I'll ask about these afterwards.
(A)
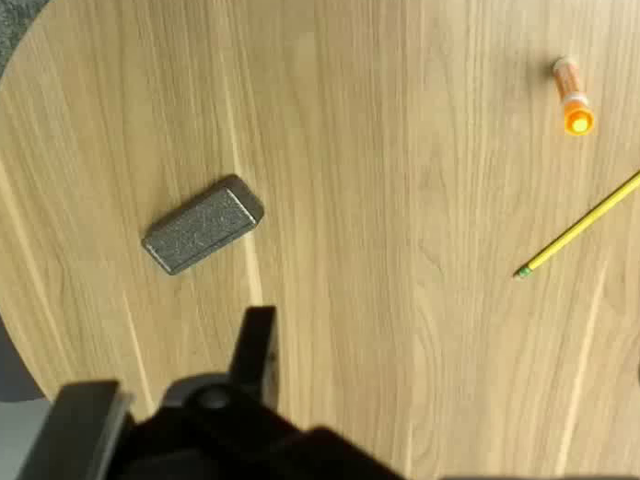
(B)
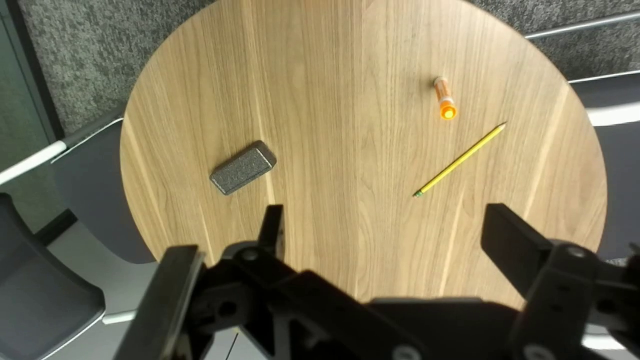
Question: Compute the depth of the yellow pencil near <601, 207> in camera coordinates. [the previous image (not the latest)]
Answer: roughly 585 millimetres

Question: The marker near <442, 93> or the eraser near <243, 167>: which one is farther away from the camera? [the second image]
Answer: the eraser

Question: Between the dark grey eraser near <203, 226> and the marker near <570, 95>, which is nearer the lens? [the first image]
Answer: the marker

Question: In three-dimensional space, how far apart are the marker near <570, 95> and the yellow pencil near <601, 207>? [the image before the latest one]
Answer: roughly 134 millimetres

